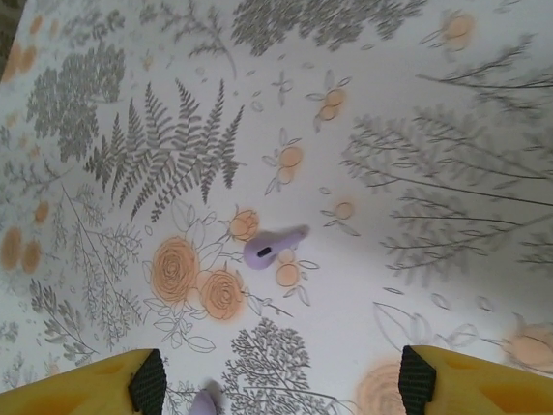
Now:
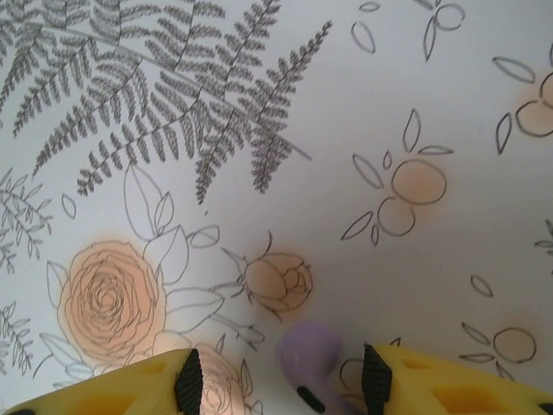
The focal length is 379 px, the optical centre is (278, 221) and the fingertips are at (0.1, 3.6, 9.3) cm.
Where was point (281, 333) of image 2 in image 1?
[249, 249]
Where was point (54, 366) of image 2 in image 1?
[152, 314]
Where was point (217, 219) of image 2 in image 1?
[213, 208]
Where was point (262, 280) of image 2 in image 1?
[237, 227]
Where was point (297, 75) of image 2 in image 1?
[234, 132]
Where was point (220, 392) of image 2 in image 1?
[229, 290]
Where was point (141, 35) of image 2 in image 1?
[169, 140]
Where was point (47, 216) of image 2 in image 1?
[139, 239]
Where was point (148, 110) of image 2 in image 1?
[177, 171]
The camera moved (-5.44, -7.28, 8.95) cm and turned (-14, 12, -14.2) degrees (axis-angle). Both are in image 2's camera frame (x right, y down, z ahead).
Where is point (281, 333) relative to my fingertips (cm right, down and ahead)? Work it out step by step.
In image 1: (249, 249)
Lens distortion: small
Corrected for the turn = (249, 249) rotated by (14, -12, 14.2) degrees = (171, 137)
Parallax in y = 137 - 333 = -196 px
Pixels from centre = 137 - 221 = -84 px
Depth = (focal length * move down - pixels from centre * move ahead) / parallax = (379 * (-7.28) - (-84) * 8.95) / (-196) = (-2759.12 - (-751.8)) / (-196) = -2007.32 / (-196) = 10.2 cm
Right of the camera = (x - centre x) * depth / focal length = (281 - 278) * 10.2 / 379 = 0.1 cm
Down from the camera = (y - centre y) * depth / focal length = (333 - 221) * 10.2 / 379 = 3.0 cm
Offset = (right, down, depth) - fingertips = (0.1, 3.0, 10.2) - (0.1, 3.6, 9.3) = (0.0, -0.6, 0.9) cm
If I closed now, would that point be between the fingertips? maybe
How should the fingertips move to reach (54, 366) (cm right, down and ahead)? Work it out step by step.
In image 1: (152, 314)
Lens distortion: small
Corrected for the turn = (152, 314) rotated by (14, -12, 14.2) degrees = (50, 178)
Parallax in y = 178 - 366 = -188 px
Pixels from centre = 178 - 221 = -43 px
Depth = (focal length * move down - pixels from centre * move ahead) / parallax = (379 * (-7.28) - (-43) * 8.95) / (-188) = (-2759.12 - (-384.85)) / (-188) = -2374.27 / (-188) = 12.6 cm
Right of the camera = (x - centre x) * depth / focal length = (54 - 278) * 12.6 / 379 = -7.4 cm
Down from the camera = (y - centre y) * depth / focal length = (366 - 221) * 12.6 / 379 = 4.8 cm
Offset = (right, down, depth) - fingertips = (-7.4, 4.8, 12.6) - (0.1, 3.6, 9.3) = (-7.5, 1.2, 3.3) cm
If I closed now, would that point be between the fingertips? no
